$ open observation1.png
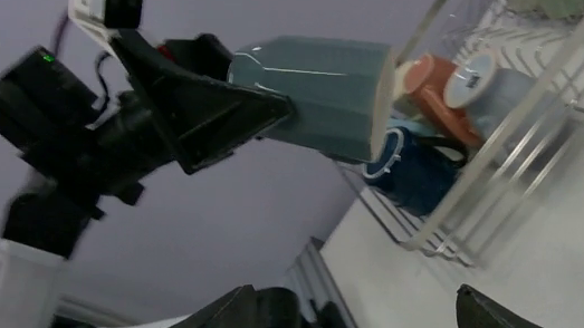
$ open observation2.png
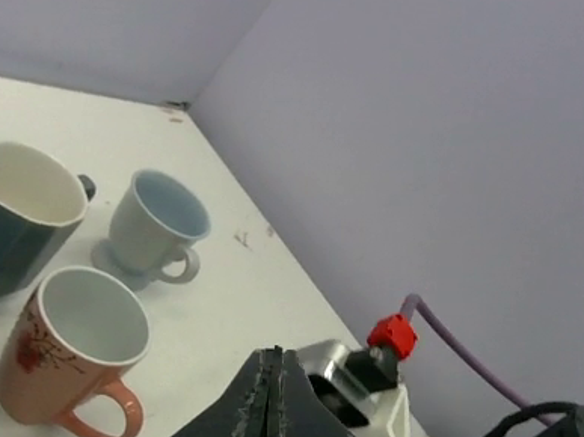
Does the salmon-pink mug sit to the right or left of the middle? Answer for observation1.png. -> Right
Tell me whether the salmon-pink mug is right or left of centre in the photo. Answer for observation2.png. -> Left
